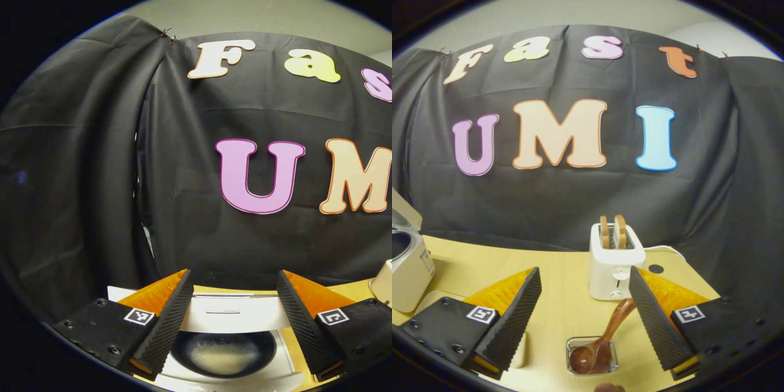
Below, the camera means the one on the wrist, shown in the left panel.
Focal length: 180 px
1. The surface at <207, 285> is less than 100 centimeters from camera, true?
yes
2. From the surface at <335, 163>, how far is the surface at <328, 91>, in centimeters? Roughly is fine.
31 centimeters
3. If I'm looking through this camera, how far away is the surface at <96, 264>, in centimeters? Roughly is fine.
47 centimeters
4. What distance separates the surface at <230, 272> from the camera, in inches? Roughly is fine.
25 inches
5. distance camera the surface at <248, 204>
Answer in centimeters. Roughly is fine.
57 centimeters
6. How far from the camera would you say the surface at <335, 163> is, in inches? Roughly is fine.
16 inches
